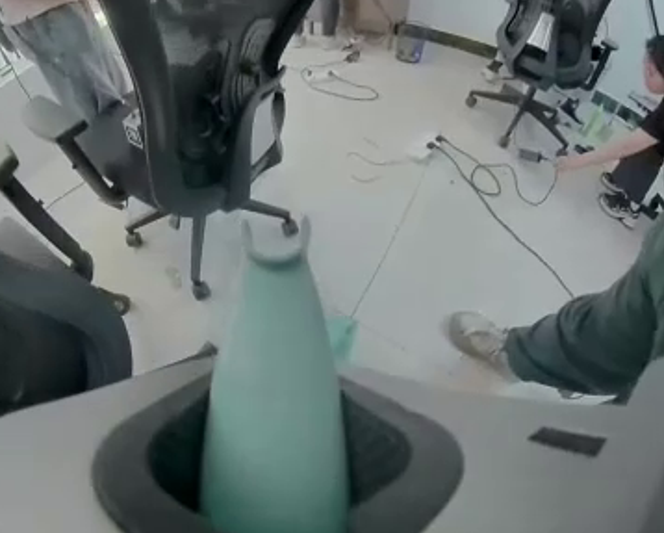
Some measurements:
- the point at <479, 6> camera range: 169.6 cm
- the point at <410, 47> vs the point at <17, 205> farther: the point at <410, 47>
- distance camera to the point at <112, 247>: 113.0 cm
- the point at <162, 283> z distance from camera: 107.1 cm
- depth reading for the point at <475, 38>: 192.0 cm
- the point at <516, 259> z-depth: 110.1 cm
- est. distance the point at <516, 259> to the point at <475, 38>: 218.5 cm
